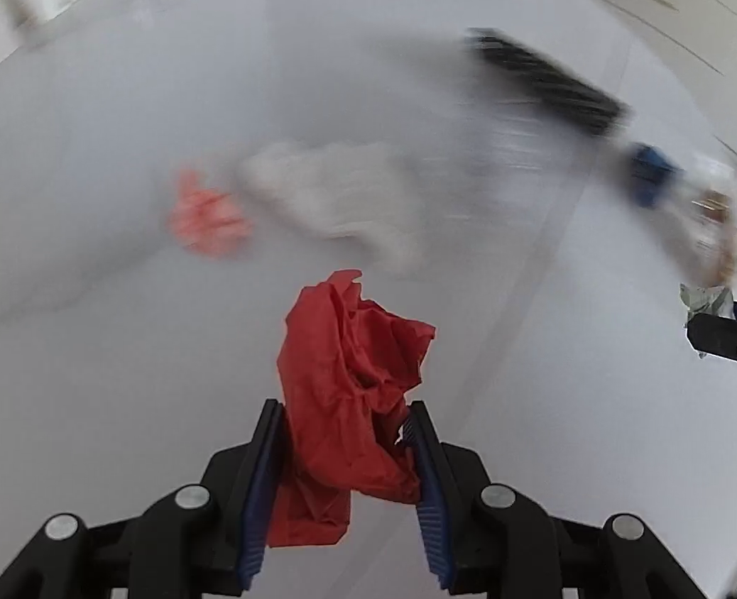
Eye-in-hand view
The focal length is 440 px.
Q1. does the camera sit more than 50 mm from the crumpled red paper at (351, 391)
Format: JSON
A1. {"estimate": true}

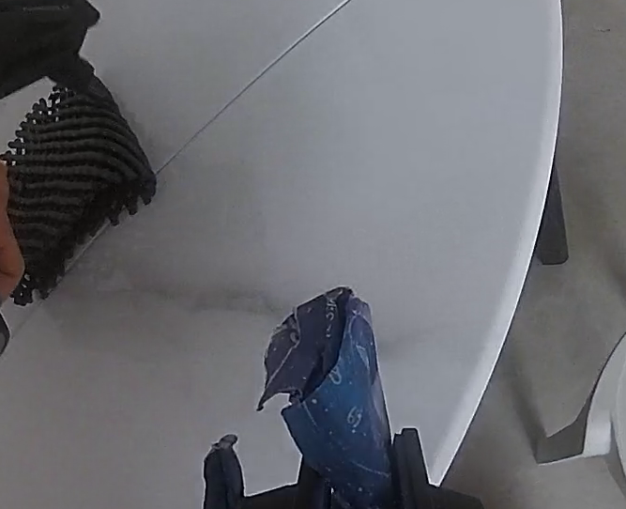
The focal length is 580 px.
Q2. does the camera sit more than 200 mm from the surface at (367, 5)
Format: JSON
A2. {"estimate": true}

